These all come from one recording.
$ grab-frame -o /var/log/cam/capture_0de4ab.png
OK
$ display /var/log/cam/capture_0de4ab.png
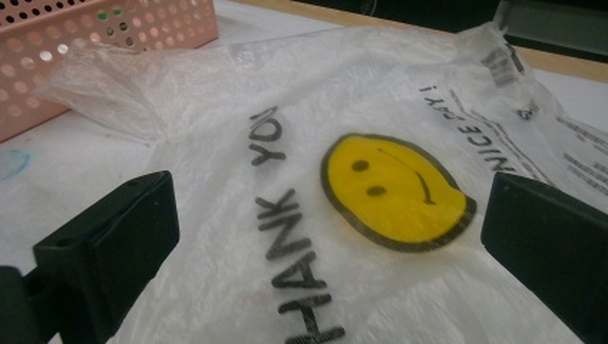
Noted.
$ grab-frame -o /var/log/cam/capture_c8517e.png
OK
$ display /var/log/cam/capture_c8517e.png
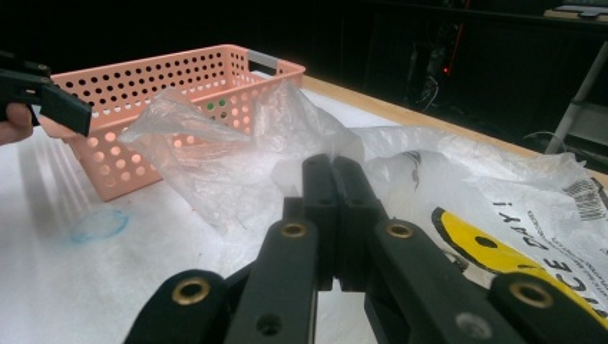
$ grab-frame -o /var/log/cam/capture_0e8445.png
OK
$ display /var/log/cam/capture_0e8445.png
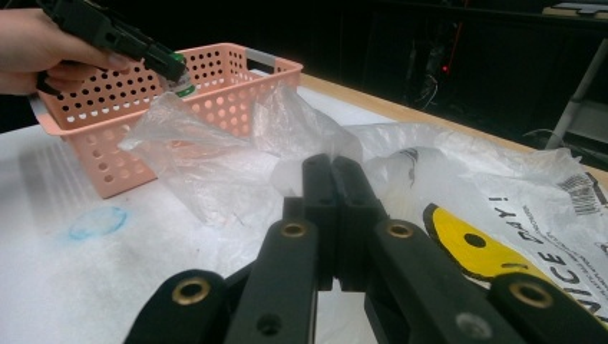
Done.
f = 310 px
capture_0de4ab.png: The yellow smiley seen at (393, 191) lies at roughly 20.7 cm from the camera.
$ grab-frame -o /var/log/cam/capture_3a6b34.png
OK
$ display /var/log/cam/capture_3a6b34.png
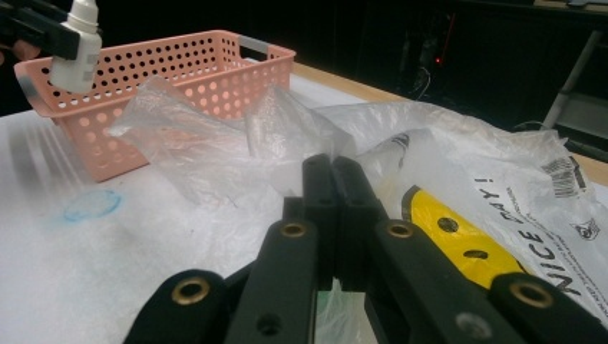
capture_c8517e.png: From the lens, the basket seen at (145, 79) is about 47.6 cm away.
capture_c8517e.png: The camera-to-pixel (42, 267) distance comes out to 25.2 cm.
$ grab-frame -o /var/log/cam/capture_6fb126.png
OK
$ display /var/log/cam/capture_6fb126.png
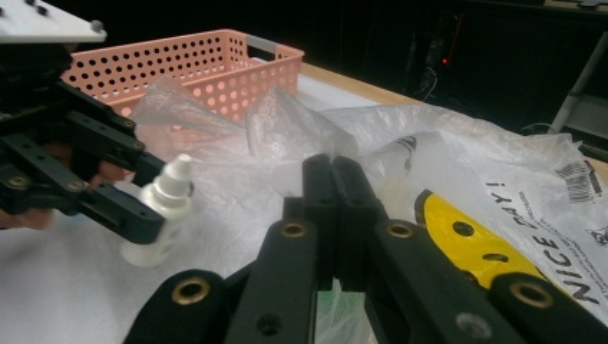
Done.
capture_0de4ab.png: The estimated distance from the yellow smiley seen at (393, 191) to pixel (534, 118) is 13.3 cm.
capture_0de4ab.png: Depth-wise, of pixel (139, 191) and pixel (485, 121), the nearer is pixel (139, 191).
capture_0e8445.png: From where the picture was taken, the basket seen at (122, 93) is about 47.1 cm away.
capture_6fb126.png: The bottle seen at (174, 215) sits 17.9 cm from the camera.
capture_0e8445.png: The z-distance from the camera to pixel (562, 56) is 127.8 cm.
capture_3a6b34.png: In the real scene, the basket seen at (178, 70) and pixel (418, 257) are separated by 54.8 cm, point to point.
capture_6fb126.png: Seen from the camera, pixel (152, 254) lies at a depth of 19.0 cm.
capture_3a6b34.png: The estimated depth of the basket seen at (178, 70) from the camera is 52.2 cm.
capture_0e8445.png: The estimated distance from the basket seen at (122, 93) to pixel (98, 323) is 36.7 cm.
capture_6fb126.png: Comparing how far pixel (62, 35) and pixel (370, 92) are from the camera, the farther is pixel (370, 92).
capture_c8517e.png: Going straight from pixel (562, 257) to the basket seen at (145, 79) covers 53.8 cm.
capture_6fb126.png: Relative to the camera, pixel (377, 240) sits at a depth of 6.9 cm.
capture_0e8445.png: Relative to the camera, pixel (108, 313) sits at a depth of 21.8 cm.
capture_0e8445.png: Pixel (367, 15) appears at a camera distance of 139.6 cm.
